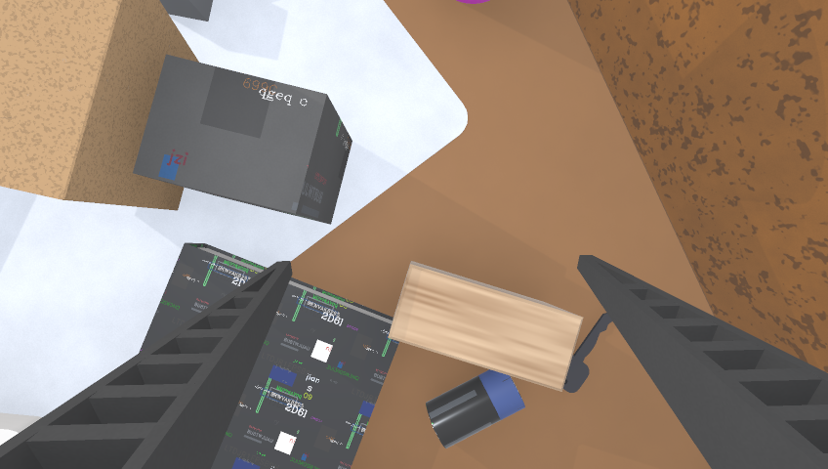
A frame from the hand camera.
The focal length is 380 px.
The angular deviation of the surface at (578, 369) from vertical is 90°.
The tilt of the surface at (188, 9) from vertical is 0°.
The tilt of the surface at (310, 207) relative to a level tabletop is 90°.
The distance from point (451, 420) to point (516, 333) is 67 millimeters.
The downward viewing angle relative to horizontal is 88°.
